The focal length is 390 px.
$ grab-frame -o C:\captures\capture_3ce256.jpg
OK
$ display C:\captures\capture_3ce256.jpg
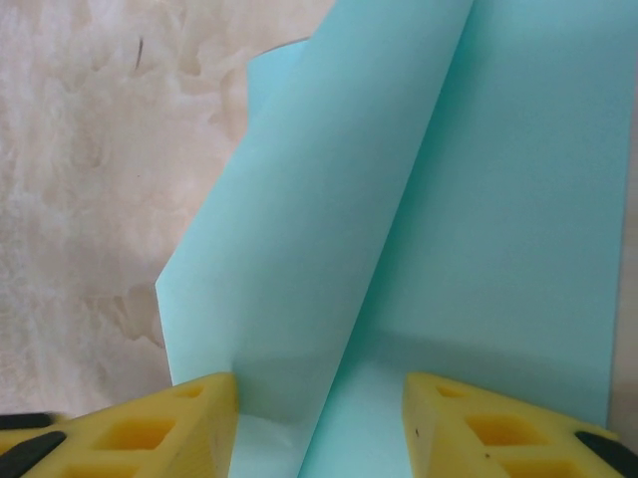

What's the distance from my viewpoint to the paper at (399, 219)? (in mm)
94 mm
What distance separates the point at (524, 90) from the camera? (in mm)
76 mm
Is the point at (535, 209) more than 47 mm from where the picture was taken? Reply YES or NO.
YES
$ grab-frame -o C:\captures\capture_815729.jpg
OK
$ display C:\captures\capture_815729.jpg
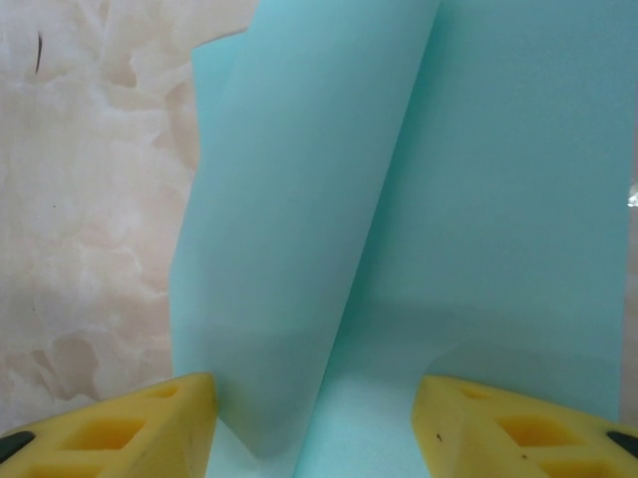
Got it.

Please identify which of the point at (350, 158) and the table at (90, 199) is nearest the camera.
the point at (350, 158)
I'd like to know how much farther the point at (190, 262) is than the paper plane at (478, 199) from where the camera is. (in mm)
23 mm
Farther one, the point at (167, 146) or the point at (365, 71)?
the point at (167, 146)
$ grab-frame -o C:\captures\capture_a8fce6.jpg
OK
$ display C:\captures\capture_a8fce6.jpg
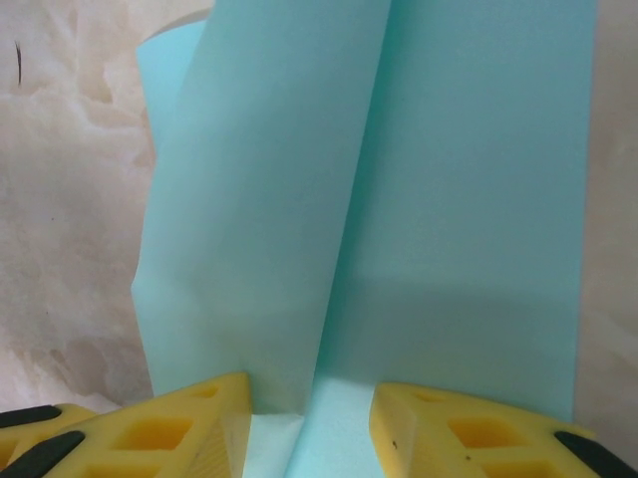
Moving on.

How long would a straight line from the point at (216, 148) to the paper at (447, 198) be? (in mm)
47 mm
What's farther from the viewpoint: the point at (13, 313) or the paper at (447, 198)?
the point at (13, 313)
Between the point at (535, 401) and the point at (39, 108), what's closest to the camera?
the point at (535, 401)
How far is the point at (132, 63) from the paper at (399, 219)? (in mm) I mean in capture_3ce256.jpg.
137 mm
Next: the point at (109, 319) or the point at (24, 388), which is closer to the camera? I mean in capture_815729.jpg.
the point at (109, 319)
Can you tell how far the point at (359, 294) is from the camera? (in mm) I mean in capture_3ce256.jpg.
97 mm
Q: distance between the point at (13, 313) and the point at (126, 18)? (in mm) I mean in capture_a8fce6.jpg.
139 mm
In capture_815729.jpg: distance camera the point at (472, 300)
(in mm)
84 mm
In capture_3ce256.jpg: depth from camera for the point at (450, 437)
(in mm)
63 mm
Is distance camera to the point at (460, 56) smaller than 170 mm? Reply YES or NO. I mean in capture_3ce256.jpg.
YES
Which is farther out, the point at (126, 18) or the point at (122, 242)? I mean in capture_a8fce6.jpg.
the point at (122, 242)
